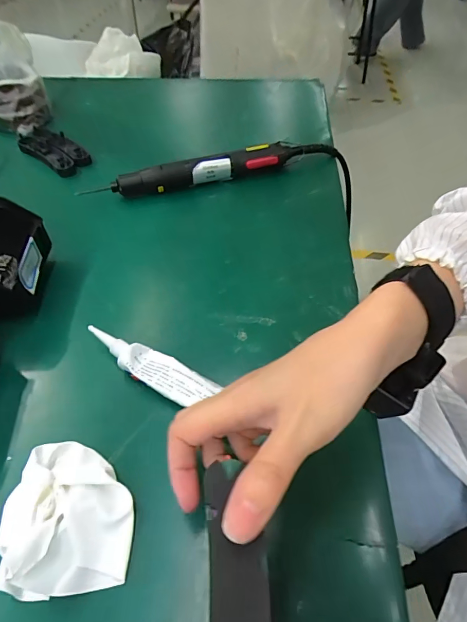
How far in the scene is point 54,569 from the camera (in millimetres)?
233

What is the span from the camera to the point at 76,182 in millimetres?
555

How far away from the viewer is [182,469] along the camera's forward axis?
230 millimetres

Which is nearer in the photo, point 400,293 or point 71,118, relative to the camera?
point 400,293

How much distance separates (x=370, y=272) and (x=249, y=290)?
1.242m

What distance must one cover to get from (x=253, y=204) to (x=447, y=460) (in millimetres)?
344

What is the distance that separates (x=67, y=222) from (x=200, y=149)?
349 mm

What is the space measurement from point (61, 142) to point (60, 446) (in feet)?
1.650

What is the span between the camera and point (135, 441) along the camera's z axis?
0.967 feet

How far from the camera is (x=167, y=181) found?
0.507 meters

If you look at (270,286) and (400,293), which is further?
(270,286)

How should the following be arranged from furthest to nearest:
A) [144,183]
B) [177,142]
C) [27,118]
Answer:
[177,142], [27,118], [144,183]

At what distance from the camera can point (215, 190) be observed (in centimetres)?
51.2

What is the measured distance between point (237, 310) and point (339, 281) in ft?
0.354

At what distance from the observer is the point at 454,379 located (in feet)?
1.069

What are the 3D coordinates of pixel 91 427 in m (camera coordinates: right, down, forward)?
(-0.112, 0.092, 0.305)

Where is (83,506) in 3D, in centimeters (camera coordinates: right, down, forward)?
(-9.6, 12.5, 24.7)

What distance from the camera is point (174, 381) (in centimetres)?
30.7

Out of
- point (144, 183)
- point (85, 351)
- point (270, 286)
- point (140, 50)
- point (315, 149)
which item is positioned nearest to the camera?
point (85, 351)

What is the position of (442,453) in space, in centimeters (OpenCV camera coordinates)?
(16.7, 11.4, 30.9)

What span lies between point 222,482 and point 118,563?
11.7 centimetres

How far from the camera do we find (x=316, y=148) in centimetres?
55.4

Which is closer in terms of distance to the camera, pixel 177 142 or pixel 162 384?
pixel 162 384
